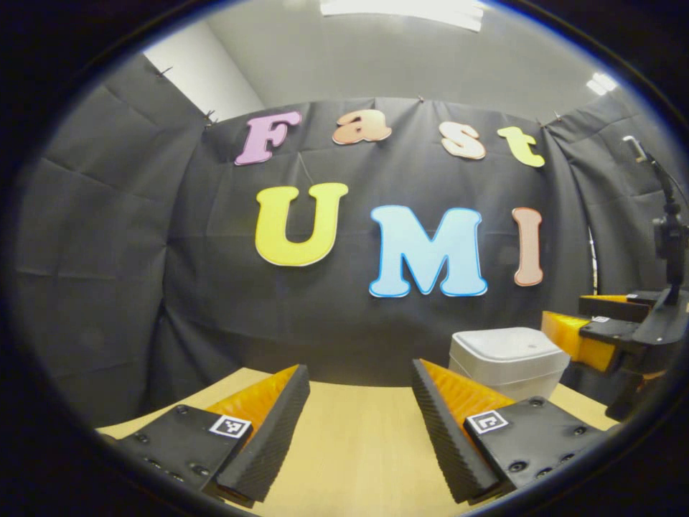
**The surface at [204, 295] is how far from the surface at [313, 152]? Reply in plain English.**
The Euclidean distance from the surface at [313, 152] to the surface at [204, 295] measures 86.2 centimeters.

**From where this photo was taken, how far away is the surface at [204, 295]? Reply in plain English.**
Relative to the camera, the surface at [204, 295] sits at a depth of 85.5 centimeters.

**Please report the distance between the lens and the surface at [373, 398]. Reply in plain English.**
From where the picture was taken, the surface at [373, 398] is about 62.4 centimeters away.

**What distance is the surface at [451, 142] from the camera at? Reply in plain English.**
Measured from the camera, the surface at [451, 142] is 85.5 centimeters away.

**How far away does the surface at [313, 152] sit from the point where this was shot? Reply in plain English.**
The image puts the surface at [313, 152] at a depth of 93.4 centimeters.

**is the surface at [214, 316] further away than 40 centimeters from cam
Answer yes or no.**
yes

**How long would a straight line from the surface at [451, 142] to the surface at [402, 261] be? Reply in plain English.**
As the crow flies, the surface at [451, 142] to the surface at [402, 261] is 69.0 centimeters.

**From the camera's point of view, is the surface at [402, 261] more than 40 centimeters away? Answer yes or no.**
yes

